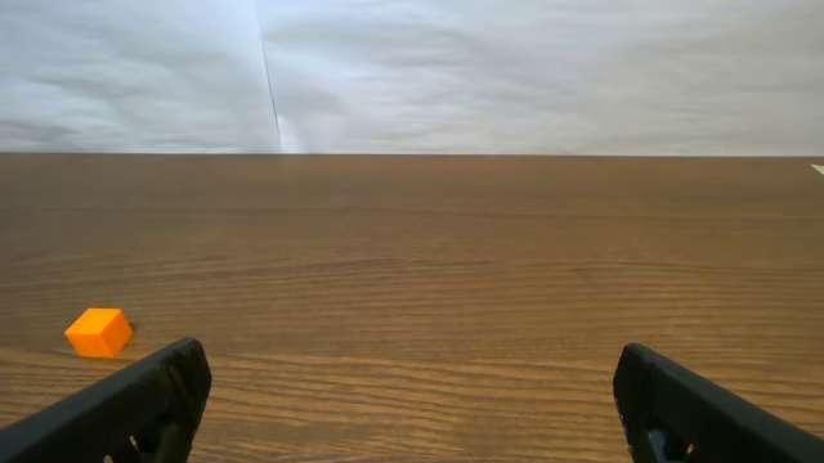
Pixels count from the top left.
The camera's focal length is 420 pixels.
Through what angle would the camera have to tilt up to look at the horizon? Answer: 33 degrees
